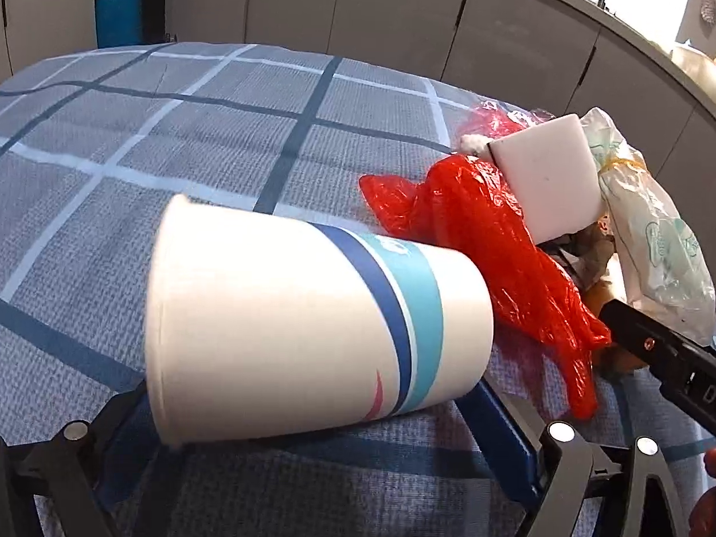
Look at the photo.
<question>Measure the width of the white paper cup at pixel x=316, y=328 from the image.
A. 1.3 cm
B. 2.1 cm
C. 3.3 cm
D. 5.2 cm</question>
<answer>D</answer>
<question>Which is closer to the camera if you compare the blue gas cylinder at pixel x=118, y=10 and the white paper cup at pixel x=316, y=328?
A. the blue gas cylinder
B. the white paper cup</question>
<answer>B</answer>
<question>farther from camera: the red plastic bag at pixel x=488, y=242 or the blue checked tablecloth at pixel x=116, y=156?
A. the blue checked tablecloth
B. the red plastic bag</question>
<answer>A</answer>
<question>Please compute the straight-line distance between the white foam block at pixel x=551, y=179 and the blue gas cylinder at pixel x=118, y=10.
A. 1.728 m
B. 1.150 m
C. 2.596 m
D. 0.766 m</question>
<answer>A</answer>
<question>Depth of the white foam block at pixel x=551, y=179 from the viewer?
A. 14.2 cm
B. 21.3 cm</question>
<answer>A</answer>
